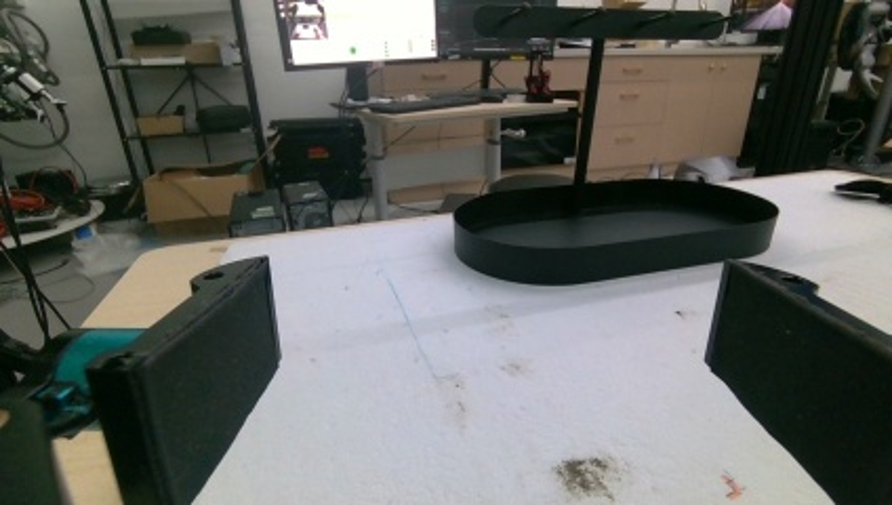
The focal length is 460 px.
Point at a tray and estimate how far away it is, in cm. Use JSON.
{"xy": [585, 232], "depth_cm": 43.0}
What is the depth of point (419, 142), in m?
2.558
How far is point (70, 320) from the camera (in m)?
1.671
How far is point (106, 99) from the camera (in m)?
2.778
